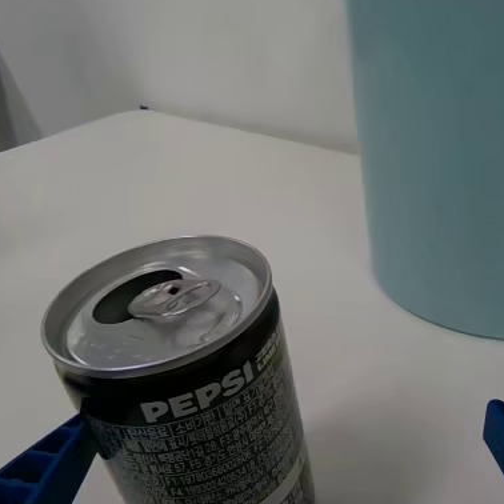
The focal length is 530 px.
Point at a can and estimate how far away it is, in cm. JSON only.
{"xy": [199, 431], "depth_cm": 11.1}
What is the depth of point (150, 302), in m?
0.122
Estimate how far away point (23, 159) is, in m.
0.618
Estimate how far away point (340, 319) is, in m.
0.271
